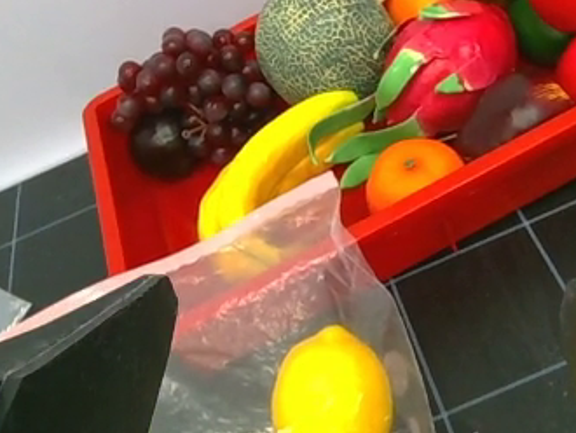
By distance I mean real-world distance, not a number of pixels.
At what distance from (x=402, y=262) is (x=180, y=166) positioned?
0.235 m

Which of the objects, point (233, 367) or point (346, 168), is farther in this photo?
point (346, 168)

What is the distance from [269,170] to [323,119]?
0.179 ft

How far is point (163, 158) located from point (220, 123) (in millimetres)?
61

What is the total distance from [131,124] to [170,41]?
0.080 metres

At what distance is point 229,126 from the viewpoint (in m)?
0.590

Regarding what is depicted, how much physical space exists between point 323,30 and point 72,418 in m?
0.447

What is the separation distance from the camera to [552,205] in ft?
1.540

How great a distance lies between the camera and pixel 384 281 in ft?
1.593

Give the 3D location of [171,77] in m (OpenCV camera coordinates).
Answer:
(-0.092, -0.112, 0.570)

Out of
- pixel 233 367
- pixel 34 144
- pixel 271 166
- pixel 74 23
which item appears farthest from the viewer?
pixel 34 144

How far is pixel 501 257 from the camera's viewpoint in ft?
1.510

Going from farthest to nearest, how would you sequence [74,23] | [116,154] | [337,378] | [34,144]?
[34,144] > [74,23] > [116,154] > [337,378]

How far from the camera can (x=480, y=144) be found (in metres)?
0.450

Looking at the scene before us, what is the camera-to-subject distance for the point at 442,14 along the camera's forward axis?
487mm

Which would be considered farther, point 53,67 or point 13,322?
point 53,67

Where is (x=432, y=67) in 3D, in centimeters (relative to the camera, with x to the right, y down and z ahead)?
(10.3, -10.7, 48.1)

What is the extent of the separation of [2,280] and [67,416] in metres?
0.583

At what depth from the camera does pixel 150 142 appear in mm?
600

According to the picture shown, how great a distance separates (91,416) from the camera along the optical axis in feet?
0.372

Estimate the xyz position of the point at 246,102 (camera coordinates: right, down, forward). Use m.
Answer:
(-0.033, -0.095, 0.581)

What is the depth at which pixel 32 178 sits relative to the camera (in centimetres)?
72.7
